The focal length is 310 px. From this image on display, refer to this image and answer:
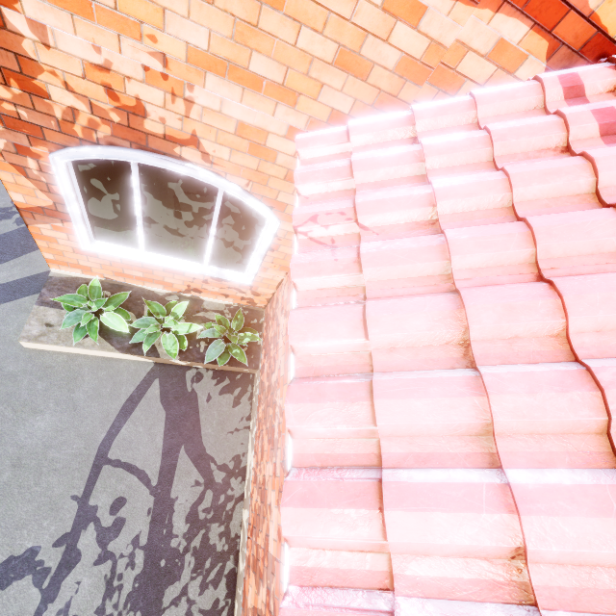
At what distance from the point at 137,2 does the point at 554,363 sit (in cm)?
281

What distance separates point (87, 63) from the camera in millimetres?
1992

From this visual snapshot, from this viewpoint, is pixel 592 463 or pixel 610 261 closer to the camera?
pixel 592 463

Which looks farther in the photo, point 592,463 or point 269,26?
point 269,26

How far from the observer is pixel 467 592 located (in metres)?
1.02

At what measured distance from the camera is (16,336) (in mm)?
3863

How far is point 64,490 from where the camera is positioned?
3430mm

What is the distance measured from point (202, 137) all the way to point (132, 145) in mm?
599

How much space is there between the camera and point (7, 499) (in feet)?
10.6

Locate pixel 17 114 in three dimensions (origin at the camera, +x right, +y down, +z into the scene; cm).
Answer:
(-215, -144, 228)

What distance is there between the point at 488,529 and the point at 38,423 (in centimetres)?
457

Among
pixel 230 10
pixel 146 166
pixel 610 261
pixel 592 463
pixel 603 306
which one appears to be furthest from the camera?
pixel 146 166

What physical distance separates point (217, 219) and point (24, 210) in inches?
75.7

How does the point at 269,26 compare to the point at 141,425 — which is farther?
the point at 141,425

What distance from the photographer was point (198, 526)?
12.3ft

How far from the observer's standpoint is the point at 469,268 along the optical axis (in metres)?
1.53

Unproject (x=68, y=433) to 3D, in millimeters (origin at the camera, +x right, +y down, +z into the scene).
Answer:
(-2836, 1489, 3652)

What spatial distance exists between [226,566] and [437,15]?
5430 millimetres

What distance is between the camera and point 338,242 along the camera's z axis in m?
1.85

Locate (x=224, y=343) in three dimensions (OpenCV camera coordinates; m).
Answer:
(-1.21, 0.51, 4.49)

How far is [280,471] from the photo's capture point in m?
2.99

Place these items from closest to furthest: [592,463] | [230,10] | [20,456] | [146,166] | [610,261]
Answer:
1. [592,463]
2. [610,261]
3. [230,10]
4. [146,166]
5. [20,456]

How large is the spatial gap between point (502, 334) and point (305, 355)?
89 centimetres
